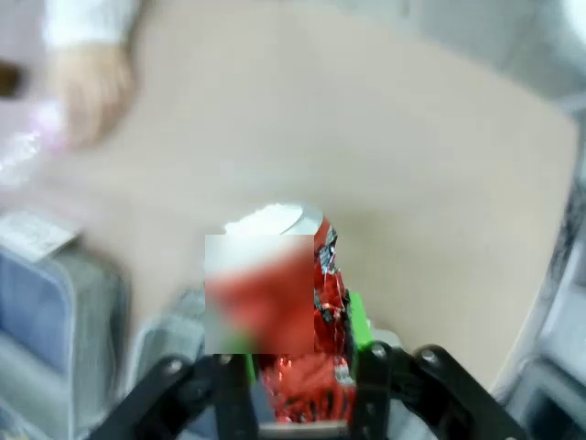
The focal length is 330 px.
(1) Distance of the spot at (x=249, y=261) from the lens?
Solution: 10.9 cm.
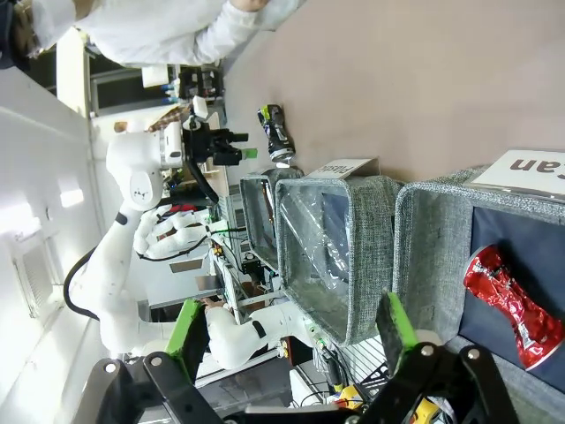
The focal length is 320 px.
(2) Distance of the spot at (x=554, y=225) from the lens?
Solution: 20.2 cm.
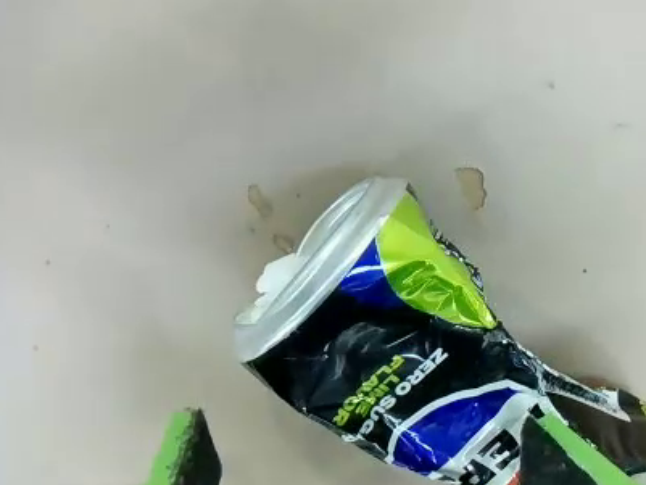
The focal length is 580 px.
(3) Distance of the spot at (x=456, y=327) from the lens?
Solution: 11.6 cm.
